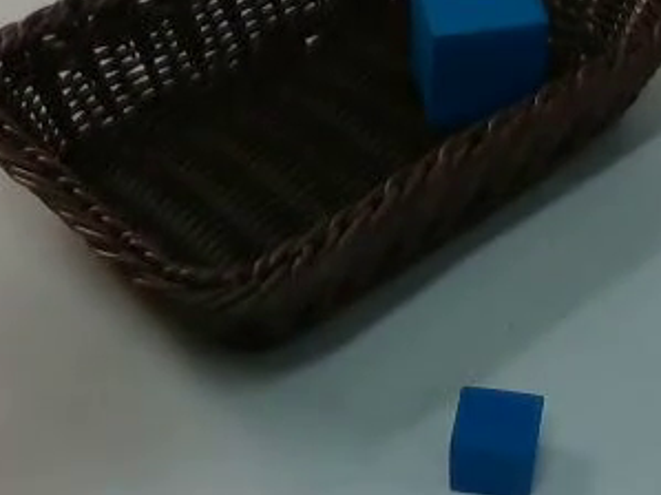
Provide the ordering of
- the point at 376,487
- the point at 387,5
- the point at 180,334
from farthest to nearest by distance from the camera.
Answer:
1. the point at 387,5
2. the point at 180,334
3. the point at 376,487

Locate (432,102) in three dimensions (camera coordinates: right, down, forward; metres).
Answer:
(0.044, -0.062, 0.586)

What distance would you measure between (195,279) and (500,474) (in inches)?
4.93

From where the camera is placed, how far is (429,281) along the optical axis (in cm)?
54.9

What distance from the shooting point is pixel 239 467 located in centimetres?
48.3

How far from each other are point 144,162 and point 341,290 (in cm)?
12.7

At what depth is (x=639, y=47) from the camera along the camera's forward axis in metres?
0.546

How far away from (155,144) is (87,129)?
0.031 meters

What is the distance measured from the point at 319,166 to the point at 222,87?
0.069 meters

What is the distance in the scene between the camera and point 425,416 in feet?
1.631

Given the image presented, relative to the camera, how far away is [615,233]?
0.565 meters

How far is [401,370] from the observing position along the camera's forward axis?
1.687ft

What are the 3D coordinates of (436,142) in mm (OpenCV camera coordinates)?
(47, -46, 598)

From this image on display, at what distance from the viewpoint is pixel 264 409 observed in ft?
1.650

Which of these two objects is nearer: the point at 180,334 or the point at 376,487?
the point at 376,487

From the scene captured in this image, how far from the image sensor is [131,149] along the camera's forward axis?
604mm

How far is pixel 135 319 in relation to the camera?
542 mm

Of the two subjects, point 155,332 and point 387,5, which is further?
point 387,5

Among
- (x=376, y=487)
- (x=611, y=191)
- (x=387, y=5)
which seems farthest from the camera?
(x=387, y=5)

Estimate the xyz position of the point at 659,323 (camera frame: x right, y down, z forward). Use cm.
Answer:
(13.0, 3.0, 52.6)

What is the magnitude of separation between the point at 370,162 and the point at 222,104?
7.9 centimetres

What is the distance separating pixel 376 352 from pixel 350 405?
1.13 inches
